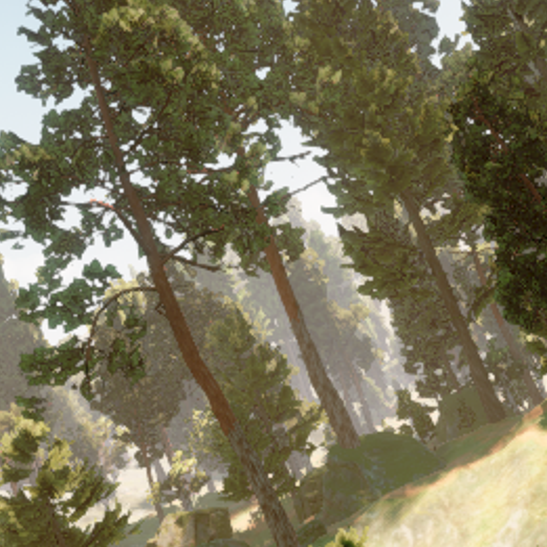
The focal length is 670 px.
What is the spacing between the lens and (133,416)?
75.9 meters

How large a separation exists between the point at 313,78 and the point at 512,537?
39.3 m

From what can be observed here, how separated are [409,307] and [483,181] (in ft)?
134

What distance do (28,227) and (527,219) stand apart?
2799 cm

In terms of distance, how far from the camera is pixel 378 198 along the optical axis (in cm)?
5588

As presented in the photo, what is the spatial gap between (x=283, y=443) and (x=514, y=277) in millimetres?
52966

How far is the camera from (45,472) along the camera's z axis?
45340 mm

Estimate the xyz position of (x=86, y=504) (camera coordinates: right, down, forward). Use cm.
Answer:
(-1119, 1419, 4663)

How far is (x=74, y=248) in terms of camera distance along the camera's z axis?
4943 centimetres

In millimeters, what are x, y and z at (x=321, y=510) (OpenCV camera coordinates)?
(4295, 18637, 55801)

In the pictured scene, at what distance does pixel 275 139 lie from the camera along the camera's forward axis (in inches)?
2018

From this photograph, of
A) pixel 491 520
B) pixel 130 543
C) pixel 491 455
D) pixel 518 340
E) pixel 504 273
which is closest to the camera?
pixel 504 273

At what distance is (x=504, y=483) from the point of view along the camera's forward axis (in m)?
42.0

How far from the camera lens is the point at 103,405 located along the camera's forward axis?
257ft

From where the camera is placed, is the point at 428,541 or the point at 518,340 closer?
the point at 428,541

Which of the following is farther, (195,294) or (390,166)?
(195,294)

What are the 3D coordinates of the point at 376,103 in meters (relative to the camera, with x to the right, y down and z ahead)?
(8.89, -14.64, 55.58)

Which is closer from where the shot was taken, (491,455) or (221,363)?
(491,455)

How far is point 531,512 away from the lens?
37.5m

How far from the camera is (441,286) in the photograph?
56796mm

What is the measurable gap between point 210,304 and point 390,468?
36.4 metres

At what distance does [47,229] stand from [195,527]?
3004 cm

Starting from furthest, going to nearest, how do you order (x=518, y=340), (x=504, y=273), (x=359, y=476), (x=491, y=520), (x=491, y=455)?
(x=518, y=340)
(x=359, y=476)
(x=491, y=455)
(x=491, y=520)
(x=504, y=273)
